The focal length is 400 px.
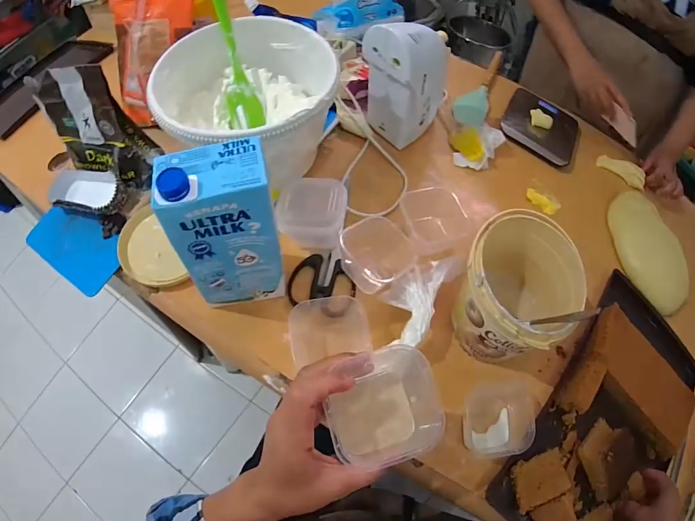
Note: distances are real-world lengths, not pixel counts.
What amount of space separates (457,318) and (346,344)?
0.425ft

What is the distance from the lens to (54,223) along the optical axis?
0.480 m

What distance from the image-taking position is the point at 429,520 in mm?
546

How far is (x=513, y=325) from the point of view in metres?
0.326

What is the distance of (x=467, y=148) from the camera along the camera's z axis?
582mm

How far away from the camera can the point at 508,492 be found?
352mm

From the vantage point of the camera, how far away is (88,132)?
1.427 ft

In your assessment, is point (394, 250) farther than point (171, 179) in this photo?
Yes

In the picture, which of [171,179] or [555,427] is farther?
[555,427]

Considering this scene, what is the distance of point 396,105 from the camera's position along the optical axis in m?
0.522

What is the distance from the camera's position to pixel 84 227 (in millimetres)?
484

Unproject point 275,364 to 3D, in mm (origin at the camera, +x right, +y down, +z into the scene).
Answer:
(-76, 112, 414)

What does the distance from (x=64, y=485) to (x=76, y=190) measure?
979 millimetres

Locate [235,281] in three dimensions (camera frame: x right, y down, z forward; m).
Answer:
(-0.115, 0.022, 0.396)

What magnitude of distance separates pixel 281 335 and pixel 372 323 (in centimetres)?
10.2

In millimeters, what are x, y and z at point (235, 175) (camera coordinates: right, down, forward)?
(-84, -66, 291)

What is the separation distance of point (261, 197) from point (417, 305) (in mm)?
202

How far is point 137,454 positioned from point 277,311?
1.868 m

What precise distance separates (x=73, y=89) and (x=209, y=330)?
0.358 metres

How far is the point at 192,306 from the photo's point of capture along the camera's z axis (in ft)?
1.433
